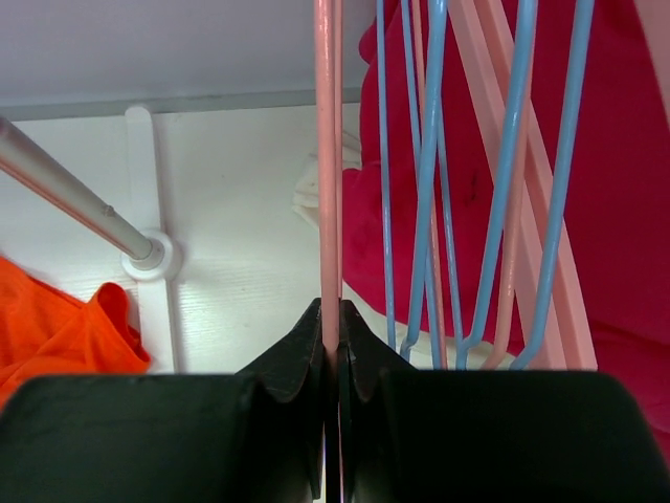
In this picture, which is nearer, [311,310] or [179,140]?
[311,310]

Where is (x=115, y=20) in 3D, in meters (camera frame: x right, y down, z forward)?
(-0.217, -0.231, 0.411)

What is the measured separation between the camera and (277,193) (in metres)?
0.48

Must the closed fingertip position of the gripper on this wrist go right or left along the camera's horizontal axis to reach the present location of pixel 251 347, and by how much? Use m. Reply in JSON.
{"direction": "left", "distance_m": 0.083}

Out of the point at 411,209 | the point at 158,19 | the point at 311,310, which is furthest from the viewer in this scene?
the point at 158,19

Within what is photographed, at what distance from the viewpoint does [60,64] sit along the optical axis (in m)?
0.46

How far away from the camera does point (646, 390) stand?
0.03 metres

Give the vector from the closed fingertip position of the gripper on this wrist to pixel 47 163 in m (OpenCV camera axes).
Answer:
(-0.169, -0.072, 0.094)

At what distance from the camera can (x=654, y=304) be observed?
0.22m

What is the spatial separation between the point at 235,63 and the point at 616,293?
0.44 metres

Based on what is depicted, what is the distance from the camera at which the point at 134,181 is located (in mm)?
460

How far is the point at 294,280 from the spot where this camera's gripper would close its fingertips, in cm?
30.5

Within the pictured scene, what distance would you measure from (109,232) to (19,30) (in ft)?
0.85

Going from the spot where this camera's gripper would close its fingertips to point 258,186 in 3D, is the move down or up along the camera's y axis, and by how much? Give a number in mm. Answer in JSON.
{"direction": "up", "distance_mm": 95}

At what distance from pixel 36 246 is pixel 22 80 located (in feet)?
0.65

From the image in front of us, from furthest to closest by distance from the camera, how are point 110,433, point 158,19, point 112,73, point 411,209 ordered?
point 112,73, point 158,19, point 411,209, point 110,433

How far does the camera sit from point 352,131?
1.659 feet

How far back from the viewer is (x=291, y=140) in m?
0.50

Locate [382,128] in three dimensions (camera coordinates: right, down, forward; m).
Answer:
(0.045, -0.108, 0.366)

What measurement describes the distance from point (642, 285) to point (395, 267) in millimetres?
191

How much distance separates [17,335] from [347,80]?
46.3 centimetres

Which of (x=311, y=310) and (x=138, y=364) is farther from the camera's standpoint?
(x=138, y=364)

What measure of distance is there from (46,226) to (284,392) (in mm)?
506

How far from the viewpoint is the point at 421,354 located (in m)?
0.43

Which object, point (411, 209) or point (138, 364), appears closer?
point (411, 209)

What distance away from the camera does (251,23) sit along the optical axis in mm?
427

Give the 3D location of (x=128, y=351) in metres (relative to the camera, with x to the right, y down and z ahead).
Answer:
(-0.188, 0.094, 0.379)
